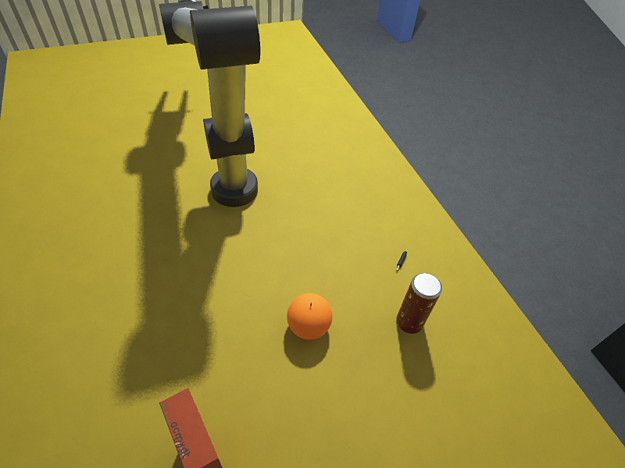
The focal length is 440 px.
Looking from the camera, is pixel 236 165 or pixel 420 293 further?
pixel 236 165

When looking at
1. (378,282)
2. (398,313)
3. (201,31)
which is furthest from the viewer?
(378,282)

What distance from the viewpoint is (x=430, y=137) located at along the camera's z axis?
253.7 centimetres

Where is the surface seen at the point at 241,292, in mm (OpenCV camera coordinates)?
(-143, 116, 870)

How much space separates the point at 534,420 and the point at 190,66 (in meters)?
1.33

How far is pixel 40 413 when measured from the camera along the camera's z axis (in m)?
0.70

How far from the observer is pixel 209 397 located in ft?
2.41

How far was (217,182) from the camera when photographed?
3.333ft

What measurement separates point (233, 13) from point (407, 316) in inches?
22.69

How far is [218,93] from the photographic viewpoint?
2.469ft

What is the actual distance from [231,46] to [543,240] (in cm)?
189.9

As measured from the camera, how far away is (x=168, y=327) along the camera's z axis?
811 mm

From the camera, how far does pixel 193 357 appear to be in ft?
2.55

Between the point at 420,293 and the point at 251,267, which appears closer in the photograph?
the point at 420,293

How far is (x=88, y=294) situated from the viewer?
0.85m

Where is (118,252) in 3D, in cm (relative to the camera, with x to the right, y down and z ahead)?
(-40.8, 3.9, 91.5)

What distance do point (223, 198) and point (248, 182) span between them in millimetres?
71
